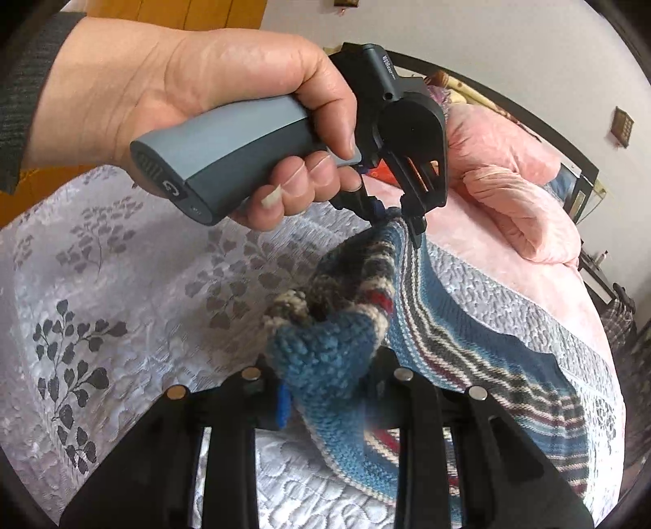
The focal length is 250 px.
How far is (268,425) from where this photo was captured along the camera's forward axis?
67mm

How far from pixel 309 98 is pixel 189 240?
0.295 metres

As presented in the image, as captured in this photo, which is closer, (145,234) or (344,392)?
(344,392)

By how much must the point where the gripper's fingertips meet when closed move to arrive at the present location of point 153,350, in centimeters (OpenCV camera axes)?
(-17.5, 4.6, 6.4)

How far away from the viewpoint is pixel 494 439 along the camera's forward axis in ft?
0.145

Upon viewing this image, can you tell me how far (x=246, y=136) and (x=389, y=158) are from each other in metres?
0.102

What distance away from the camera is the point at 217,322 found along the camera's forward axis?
0.239 m

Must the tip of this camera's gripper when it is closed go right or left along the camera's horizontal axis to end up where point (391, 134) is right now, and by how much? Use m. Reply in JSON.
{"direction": "right", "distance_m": 0.038}

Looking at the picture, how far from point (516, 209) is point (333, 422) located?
0.757m

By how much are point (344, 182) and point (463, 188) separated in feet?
2.604

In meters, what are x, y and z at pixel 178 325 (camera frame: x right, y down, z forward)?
(-0.156, 0.062, 0.222)

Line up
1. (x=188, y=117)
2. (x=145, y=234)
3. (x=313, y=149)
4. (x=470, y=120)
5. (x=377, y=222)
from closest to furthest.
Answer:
(x=188, y=117) < (x=313, y=149) < (x=377, y=222) < (x=145, y=234) < (x=470, y=120)

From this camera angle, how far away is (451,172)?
2.491 ft

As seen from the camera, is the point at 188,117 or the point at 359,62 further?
the point at 359,62

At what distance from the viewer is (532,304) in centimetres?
40.3

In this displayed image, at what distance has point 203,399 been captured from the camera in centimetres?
6.7

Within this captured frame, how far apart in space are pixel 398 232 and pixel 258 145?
0.410 ft

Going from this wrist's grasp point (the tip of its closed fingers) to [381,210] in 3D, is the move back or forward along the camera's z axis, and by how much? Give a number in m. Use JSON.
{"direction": "forward", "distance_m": 0.087}

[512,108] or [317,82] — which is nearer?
[317,82]

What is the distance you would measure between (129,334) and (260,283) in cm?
17.1

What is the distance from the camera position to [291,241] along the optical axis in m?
0.367

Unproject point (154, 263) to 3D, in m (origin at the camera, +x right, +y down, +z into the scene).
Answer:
(-0.227, -0.004, 0.270)

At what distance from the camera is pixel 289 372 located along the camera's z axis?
7.9cm

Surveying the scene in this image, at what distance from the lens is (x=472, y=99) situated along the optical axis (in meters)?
0.694

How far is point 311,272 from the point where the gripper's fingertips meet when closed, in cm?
20.1

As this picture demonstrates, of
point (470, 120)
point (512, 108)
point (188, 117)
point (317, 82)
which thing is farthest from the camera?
point (512, 108)

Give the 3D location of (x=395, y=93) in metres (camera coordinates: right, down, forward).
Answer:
(0.036, -0.093, 0.107)
